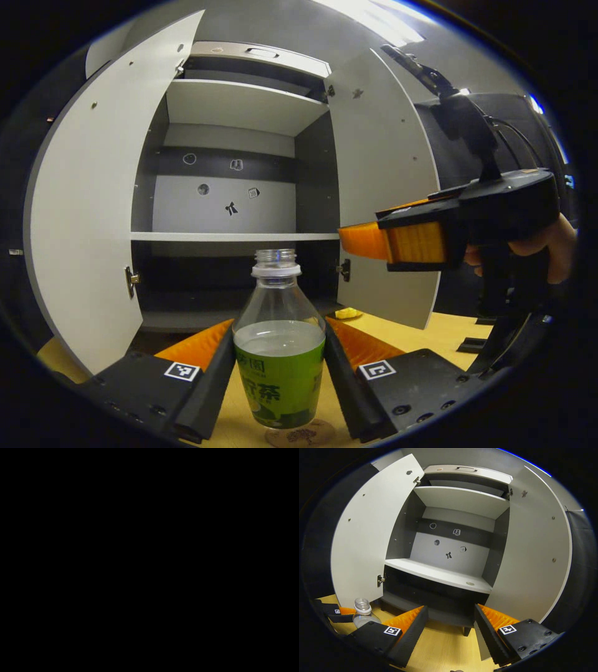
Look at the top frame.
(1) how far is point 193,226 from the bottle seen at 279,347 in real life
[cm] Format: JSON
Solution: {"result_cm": 59.4}
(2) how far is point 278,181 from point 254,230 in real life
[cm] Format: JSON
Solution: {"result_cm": 22.2}
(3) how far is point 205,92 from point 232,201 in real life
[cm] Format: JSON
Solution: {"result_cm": 42.0}
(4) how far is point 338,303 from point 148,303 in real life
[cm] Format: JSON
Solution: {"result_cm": 50.2}
